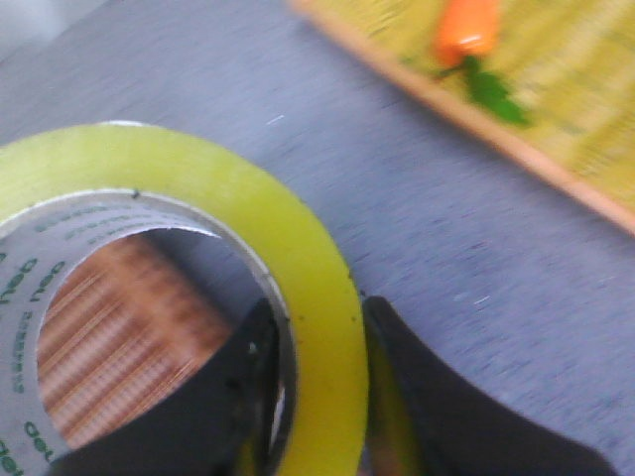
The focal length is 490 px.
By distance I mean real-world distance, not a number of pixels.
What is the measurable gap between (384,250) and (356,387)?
23.1 centimetres

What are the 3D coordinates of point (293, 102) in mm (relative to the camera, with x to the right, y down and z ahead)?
(-19, -87, 366)

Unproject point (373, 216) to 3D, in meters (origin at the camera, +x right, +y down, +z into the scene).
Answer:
(0.038, -0.001, 0.335)

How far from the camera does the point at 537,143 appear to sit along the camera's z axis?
0.331m

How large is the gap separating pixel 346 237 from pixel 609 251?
0.550 feet

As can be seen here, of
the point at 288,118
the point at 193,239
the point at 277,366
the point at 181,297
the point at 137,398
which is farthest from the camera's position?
the point at 288,118

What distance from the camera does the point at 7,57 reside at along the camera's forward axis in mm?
398

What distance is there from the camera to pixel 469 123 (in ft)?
0.982

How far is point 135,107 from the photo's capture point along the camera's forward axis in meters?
0.374

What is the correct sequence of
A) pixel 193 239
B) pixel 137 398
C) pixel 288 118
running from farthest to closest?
1. pixel 288 118
2. pixel 193 239
3. pixel 137 398

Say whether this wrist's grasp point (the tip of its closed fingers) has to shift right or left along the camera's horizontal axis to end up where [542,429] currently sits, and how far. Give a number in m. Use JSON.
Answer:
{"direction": "right", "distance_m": 0.029}

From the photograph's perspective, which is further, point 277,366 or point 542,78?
point 542,78

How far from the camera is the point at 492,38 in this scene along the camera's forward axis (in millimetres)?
337

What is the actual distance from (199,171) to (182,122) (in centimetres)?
28.2

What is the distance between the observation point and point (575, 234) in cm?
32.0

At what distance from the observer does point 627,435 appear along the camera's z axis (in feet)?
0.931

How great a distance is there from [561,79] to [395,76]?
124 millimetres

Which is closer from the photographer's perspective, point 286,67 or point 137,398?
point 137,398

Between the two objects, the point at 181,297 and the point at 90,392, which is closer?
the point at 181,297

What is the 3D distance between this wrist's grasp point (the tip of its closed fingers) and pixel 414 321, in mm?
207

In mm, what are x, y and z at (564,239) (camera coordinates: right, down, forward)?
(159, 14, 320)

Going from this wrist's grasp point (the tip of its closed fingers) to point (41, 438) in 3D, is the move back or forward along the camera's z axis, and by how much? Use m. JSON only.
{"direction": "forward", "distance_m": 0.020}

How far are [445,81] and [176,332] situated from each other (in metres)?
0.246

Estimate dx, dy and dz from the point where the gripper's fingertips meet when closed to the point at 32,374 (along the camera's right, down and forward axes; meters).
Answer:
(-0.081, 0.012, 0.025)

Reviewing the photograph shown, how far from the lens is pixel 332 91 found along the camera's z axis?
36.7 centimetres

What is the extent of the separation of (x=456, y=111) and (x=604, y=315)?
0.155 m

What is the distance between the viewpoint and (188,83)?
378 mm
